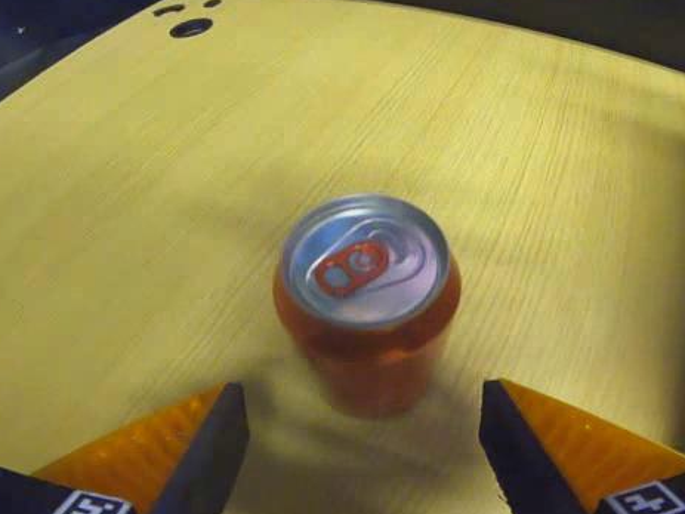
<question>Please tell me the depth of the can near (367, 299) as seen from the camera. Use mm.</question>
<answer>134 millimetres or so.</answer>
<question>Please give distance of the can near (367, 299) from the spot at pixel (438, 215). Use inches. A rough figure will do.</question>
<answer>About 7 inches, straight-line.</answer>
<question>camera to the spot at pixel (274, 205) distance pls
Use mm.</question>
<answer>It's 308 millimetres away.</answer>
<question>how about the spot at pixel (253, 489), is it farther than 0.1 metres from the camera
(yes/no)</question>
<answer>Yes.</answer>
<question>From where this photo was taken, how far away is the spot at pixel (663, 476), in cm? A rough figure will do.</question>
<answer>It's roughly 8 centimetres from the lens.</answer>
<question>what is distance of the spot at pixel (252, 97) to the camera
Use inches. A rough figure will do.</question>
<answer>Looks like 15 inches.</answer>
